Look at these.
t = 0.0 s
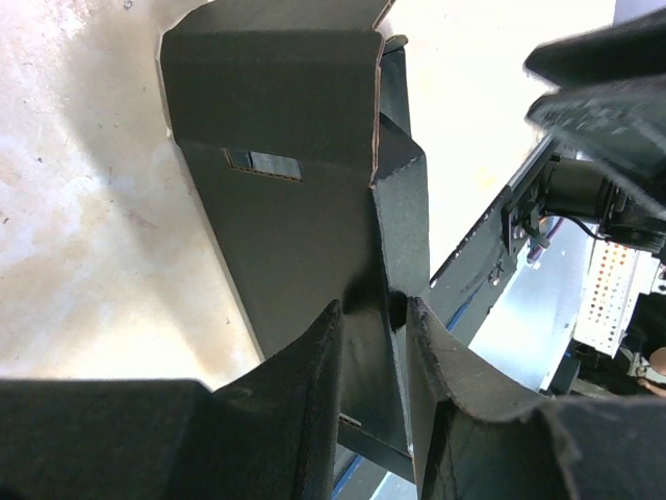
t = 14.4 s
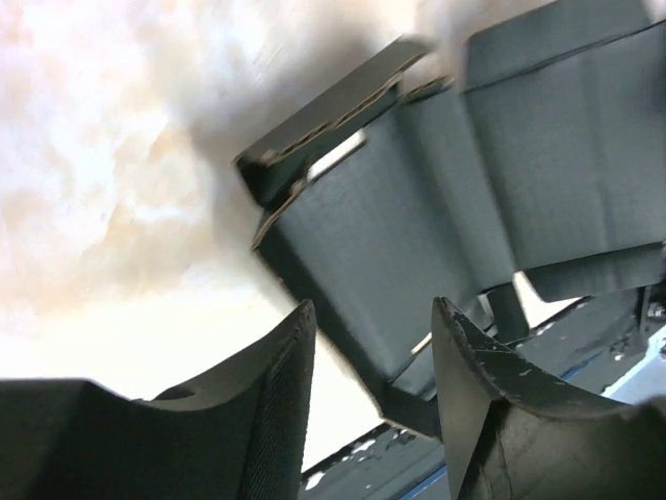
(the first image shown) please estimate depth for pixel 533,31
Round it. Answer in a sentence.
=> Along the camera's viewing axis, pixel 533,31 is 36 cm out.
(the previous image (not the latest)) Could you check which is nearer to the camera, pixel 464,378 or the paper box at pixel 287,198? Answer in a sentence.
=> Pixel 464,378 and the paper box at pixel 287,198 differ in depth, and the closer of them is pixel 464,378.
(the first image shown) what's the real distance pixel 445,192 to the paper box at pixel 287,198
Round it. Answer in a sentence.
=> Going straight from pixel 445,192 to the paper box at pixel 287,198 covers 21 cm.
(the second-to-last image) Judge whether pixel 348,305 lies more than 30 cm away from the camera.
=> No
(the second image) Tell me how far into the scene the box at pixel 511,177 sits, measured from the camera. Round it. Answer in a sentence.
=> Measured from the camera, the box at pixel 511,177 is 21 cm away.
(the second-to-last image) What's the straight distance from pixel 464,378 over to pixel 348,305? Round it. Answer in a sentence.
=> The estimated distance from pixel 348,305 to pixel 464,378 is 7 cm.
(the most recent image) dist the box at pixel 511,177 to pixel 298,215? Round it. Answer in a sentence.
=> The vector from the box at pixel 511,177 to pixel 298,215 has a length of 10 cm.
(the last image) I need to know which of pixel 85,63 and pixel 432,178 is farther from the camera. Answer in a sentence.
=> Of the pair pixel 85,63 and pixel 432,178, the one farther out is pixel 432,178.
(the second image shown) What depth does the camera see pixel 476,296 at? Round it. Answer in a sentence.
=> The range from the camera to pixel 476,296 is 26 cm.
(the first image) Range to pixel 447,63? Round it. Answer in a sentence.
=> Looking through the camera, pixel 447,63 is about 27 cm away.
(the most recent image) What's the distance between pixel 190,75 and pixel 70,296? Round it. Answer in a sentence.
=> The 3D distance between pixel 190,75 and pixel 70,296 comes to 8 cm.
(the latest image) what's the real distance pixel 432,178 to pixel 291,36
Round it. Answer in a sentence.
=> Taking depth into account, pixel 432,178 and pixel 291,36 are 9 cm apart.
